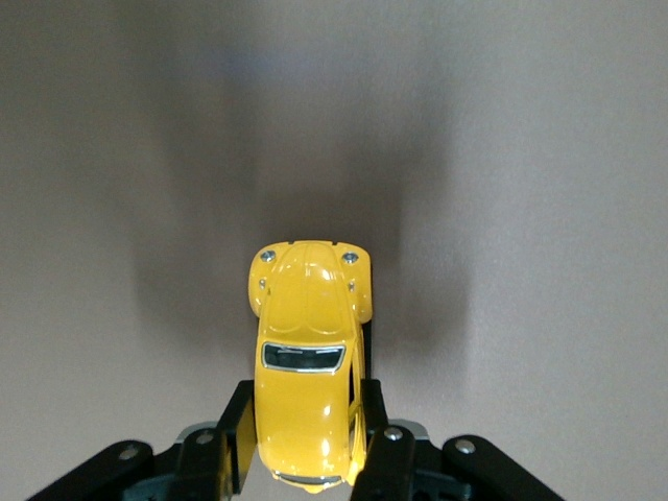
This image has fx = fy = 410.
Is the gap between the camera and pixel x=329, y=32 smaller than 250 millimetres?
Yes
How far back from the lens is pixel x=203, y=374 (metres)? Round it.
0.17 metres, roughly.
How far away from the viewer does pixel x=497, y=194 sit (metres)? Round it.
0.15 metres or so.
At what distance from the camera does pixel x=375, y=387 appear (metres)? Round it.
Somewhere near 0.15 metres.
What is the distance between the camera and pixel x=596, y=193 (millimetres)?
The depth is 146 millimetres.
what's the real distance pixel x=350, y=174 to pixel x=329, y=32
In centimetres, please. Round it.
I'd say 5 centimetres.
